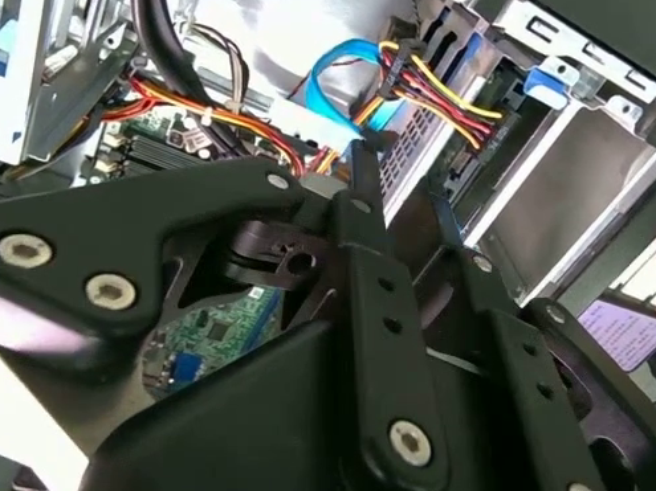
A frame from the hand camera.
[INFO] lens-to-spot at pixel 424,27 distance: 11.3 in
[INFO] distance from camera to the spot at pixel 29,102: 6.2 in
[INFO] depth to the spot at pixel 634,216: 8.5 in
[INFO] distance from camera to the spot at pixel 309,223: 4.7 in
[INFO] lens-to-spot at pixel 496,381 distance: 3.5 in
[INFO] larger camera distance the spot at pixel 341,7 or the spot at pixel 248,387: The spot at pixel 341,7
